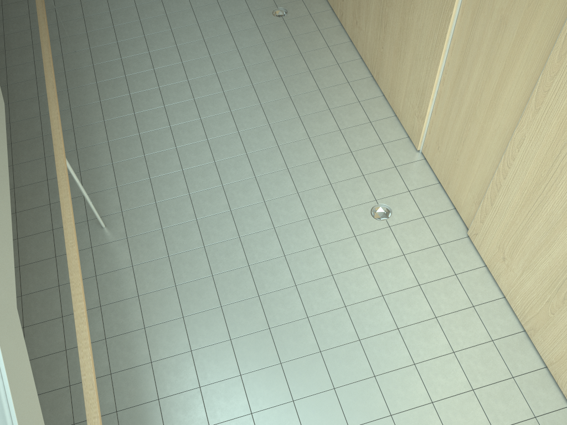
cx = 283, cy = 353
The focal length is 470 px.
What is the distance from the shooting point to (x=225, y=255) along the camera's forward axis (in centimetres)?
411

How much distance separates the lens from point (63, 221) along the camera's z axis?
10.6 feet

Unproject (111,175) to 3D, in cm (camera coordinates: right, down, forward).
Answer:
(-168, -173, 458)

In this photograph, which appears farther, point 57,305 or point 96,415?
point 57,305

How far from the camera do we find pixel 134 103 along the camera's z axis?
5.02 metres

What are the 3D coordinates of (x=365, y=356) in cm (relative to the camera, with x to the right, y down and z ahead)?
(64, 3, 363)

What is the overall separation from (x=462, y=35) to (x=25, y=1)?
5634 mm

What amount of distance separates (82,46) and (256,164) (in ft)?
9.41

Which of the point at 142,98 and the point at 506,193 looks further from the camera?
the point at 142,98

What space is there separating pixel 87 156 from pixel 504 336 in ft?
14.0

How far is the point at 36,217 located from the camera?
4.40 metres

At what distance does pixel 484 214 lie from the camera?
12.3 ft

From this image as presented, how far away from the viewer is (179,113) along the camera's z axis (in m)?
4.91

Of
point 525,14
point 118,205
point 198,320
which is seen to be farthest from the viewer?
point 118,205

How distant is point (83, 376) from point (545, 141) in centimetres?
312

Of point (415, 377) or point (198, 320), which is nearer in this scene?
point (415, 377)

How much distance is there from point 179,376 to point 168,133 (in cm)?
271

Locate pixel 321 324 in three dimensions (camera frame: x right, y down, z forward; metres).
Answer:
(0.31, -0.23, 3.77)

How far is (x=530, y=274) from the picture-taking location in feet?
11.1

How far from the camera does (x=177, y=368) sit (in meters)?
3.67

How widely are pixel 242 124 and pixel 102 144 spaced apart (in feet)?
4.69

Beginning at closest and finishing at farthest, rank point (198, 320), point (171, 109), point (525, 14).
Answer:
1. point (525, 14)
2. point (198, 320)
3. point (171, 109)

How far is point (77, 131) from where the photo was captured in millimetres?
4872
